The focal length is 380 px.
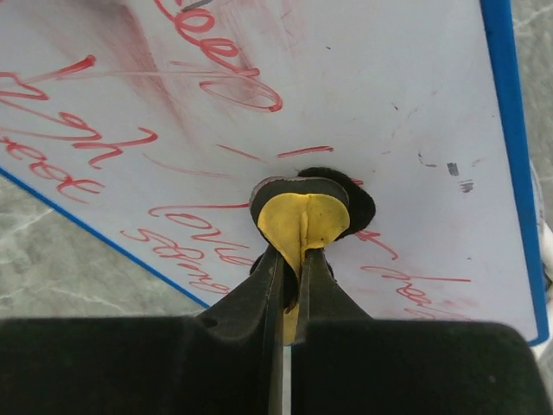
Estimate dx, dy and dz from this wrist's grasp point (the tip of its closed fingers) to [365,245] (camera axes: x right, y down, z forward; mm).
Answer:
(28, -3, 2)

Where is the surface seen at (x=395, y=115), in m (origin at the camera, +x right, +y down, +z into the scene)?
(0.035, -0.027, 0.107)

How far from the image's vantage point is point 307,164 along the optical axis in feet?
0.426

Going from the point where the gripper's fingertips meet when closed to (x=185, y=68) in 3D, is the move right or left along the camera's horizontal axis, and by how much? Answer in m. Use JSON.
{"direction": "left", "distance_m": 0.035}

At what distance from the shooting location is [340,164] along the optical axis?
126mm

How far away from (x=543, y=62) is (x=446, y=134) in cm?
39.3

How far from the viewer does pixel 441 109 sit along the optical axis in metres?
0.101

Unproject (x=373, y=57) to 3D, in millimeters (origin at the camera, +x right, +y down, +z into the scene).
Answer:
(26, -40, 97)

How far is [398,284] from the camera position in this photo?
0.166 metres

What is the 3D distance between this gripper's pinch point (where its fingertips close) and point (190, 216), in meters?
0.052

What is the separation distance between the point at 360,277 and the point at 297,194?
0.221ft

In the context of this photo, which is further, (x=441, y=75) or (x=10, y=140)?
(x=10, y=140)

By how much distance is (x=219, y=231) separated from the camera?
16.9 centimetres

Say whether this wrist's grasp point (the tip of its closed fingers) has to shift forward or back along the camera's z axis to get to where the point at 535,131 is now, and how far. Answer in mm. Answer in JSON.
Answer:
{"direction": "forward", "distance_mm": 236}

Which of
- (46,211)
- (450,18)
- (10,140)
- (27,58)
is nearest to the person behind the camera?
(450,18)

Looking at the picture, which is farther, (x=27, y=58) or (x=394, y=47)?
(x=27, y=58)

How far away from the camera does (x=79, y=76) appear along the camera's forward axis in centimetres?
12.4

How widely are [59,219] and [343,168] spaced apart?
0.228 m

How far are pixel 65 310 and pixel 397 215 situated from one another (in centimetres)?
25.1

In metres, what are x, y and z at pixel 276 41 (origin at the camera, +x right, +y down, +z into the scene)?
(0.000, -0.045, 0.102)

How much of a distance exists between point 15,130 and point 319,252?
12.6 cm

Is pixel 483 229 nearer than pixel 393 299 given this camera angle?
Yes

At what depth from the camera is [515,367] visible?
2.9 centimetres

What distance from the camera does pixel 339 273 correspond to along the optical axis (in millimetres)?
170

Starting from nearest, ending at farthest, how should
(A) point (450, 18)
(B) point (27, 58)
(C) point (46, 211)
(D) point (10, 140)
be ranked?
(A) point (450, 18) → (B) point (27, 58) → (D) point (10, 140) → (C) point (46, 211)

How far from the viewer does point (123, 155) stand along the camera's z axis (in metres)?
0.149

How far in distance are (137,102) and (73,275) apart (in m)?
0.199
